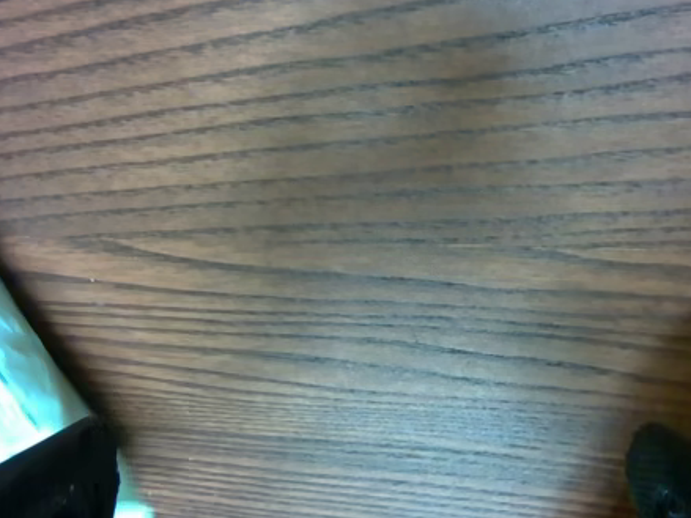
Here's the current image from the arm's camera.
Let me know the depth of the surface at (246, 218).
6.2 in.

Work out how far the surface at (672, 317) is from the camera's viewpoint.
Depth: 5.5 in.

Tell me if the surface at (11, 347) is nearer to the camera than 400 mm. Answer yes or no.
Yes.

